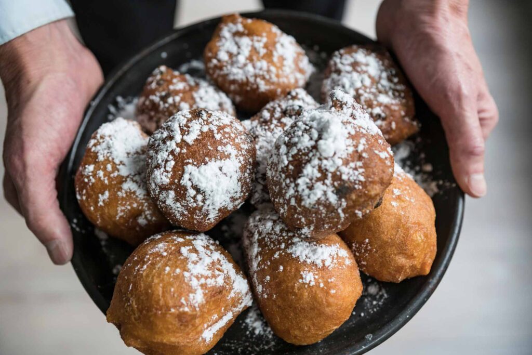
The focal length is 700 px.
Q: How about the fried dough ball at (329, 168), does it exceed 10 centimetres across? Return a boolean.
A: false
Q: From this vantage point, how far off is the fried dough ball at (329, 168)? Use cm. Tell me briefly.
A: Roughly 34.7 centimetres.
